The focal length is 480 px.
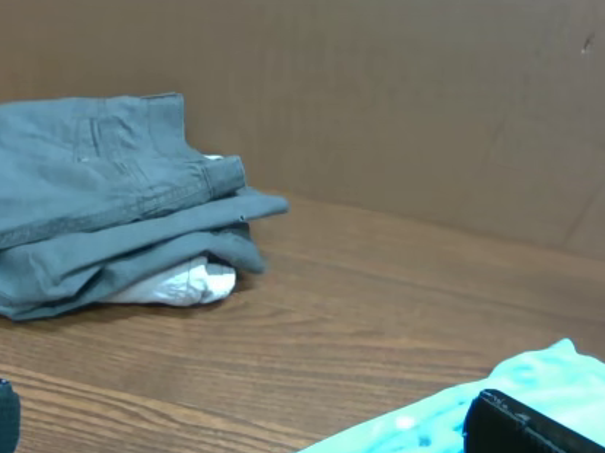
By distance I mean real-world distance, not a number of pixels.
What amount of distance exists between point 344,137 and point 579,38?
0.844 feet

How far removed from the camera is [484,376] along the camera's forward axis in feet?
1.28

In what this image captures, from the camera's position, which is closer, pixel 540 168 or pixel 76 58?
pixel 76 58

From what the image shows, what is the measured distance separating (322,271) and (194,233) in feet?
0.51

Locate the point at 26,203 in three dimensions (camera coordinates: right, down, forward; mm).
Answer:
(-203, -17, 327)

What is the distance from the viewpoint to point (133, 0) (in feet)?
1.68

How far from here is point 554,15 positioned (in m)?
0.52

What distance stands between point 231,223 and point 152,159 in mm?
110

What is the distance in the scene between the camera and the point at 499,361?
1.350ft

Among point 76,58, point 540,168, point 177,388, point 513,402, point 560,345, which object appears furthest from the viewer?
point 540,168

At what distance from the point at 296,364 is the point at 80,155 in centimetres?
27.9

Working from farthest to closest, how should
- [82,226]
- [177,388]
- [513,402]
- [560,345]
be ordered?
[560,345] > [82,226] > [177,388] > [513,402]

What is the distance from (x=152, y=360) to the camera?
315 millimetres

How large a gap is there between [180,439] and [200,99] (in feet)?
1.35

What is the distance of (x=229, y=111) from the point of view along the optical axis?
572mm

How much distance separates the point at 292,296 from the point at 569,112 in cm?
38.8

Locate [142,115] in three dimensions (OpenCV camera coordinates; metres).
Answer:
(-0.171, -0.118, 0.491)

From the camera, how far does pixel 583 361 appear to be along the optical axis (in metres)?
0.43

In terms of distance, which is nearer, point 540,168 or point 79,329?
point 79,329

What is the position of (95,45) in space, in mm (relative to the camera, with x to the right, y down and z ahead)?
(-244, -213, 537)

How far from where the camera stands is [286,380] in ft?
1.08

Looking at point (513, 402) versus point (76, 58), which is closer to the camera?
point (513, 402)

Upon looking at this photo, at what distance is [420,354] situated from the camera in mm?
394
